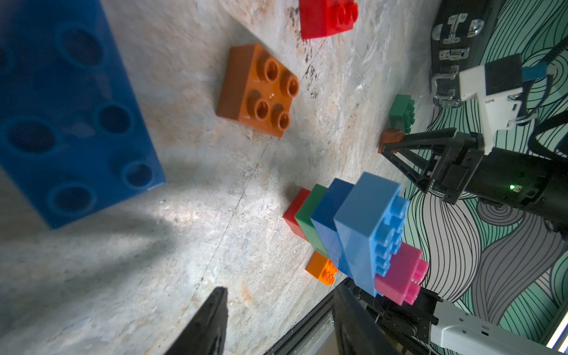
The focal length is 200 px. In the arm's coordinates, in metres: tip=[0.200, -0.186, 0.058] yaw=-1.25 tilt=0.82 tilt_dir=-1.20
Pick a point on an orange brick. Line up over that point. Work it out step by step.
Orange brick: pixel (261, 86)
Going straight down, the gripper lands at: (219, 240)
Gap right in the image ≈ 0.022 m
Gap up in the image ≈ 0.084 m
Image right, in the arm's axes = (cos(yaw), sin(yaw)) = (cos(-1.25), sin(-1.25)) = (0.315, -0.949)
Image up, in the arm's axes = (-sin(yaw), cos(yaw)) = (0.949, 0.315)
Move = gap right × image right + gap up × image up = 0.022 × (0.315, -0.949) + 0.084 × (0.949, 0.315) = (0.087, 0.006) m
New position = tip + move = (0.200, -0.186) + (0.087, 0.006) = (0.287, -0.180) m
Distance to move = √(0.087² + 0.006²) = 0.087 m
Lined up already (within 0.02 m)? 0.087 ≥ 0.02, so no
